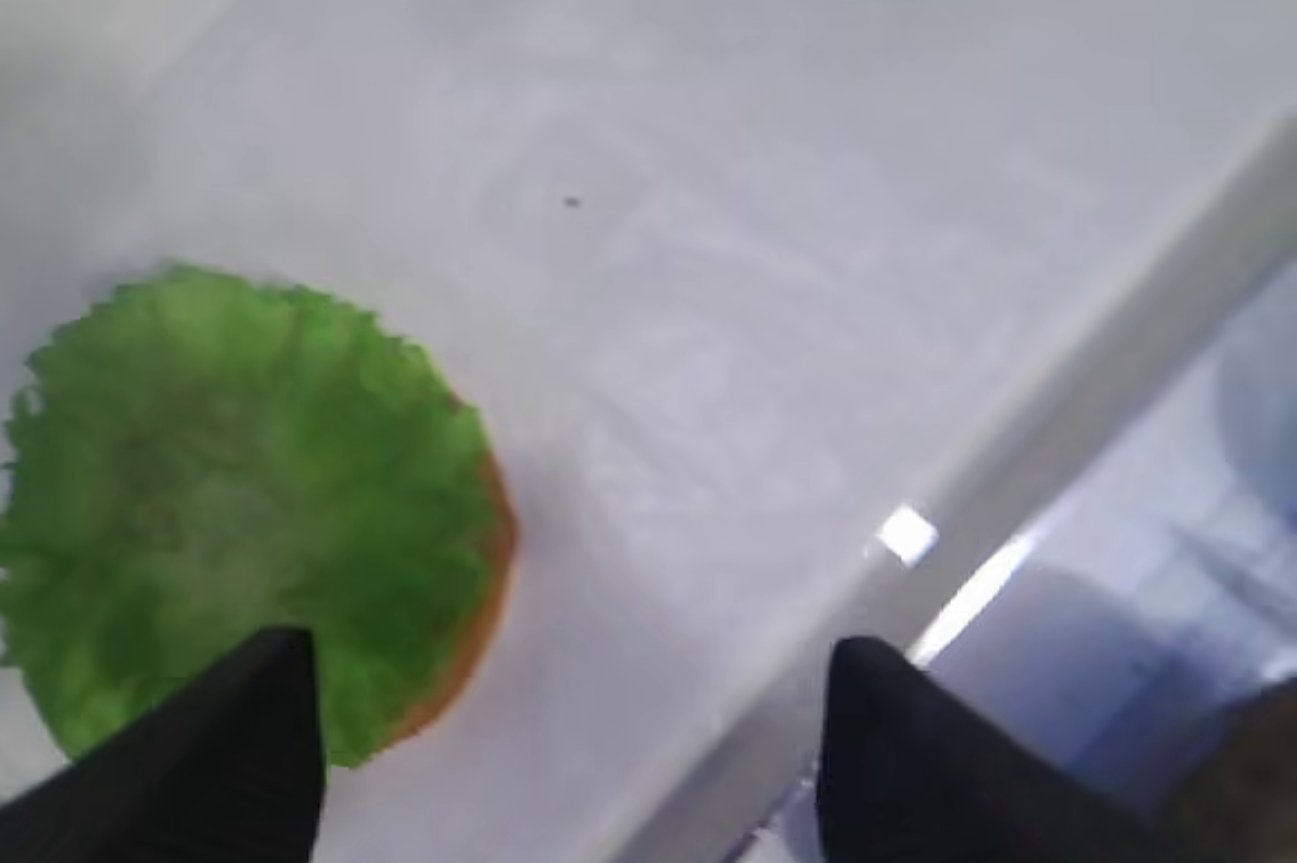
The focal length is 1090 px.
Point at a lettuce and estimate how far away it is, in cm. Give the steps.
Location: (240, 459)
Edge pixels: (10, 490), (491, 570)
Size in the image = √((491 - 10)² + (570 - 490)²) = 488 px
True size ≈ 10.9 cm
Depth = focal length · true size / size in the image = 1090 · 10.9 / 488 = 24.3 cm
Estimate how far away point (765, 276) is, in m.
0.25
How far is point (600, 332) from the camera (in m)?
0.25
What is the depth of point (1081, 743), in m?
0.24
